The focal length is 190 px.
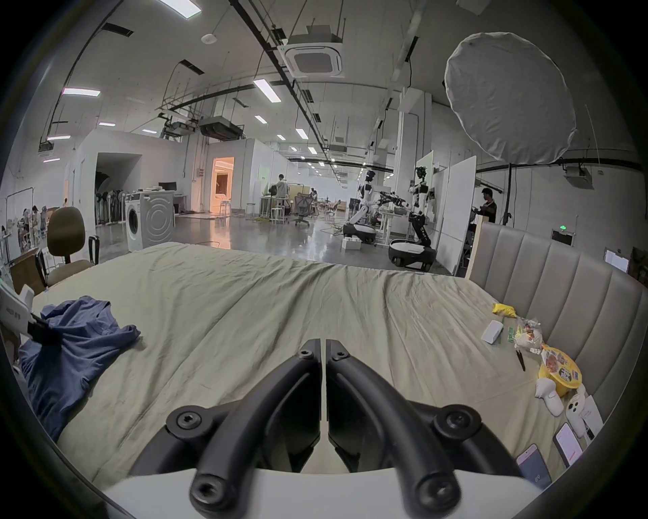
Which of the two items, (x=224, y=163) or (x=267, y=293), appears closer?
(x=267, y=293)

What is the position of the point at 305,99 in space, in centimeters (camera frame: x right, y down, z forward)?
(-66.4, -582.3, 537.0)

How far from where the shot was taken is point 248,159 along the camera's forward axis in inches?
242.05

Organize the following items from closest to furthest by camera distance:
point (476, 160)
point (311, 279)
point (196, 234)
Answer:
1. point (311, 279)
2. point (476, 160)
3. point (196, 234)

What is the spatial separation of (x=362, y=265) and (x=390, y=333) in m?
2.254

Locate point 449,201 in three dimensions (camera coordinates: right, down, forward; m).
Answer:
(2.145, -0.990, 2.741)

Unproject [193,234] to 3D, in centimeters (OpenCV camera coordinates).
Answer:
(-285.2, -54.8, 355.4)

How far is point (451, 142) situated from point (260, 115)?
7.316m

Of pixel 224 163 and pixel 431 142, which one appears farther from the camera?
pixel 224 163

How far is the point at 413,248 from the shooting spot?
2.593 m

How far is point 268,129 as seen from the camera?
254.37 inches

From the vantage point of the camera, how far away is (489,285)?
72.5 centimetres

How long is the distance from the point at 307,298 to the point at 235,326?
0.822ft

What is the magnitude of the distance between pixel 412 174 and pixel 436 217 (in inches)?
101.84

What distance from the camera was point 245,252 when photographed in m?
0.984

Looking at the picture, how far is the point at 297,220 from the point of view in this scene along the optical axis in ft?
17.516

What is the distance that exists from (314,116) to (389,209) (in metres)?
5.325

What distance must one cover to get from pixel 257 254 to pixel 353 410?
994mm

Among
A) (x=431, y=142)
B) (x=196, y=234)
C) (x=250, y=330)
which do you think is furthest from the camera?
(x=431, y=142)

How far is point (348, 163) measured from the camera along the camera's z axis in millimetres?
6451

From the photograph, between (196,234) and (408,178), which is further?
(408,178)

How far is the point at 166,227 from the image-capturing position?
80.65 inches

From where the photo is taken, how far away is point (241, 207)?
654.7 centimetres
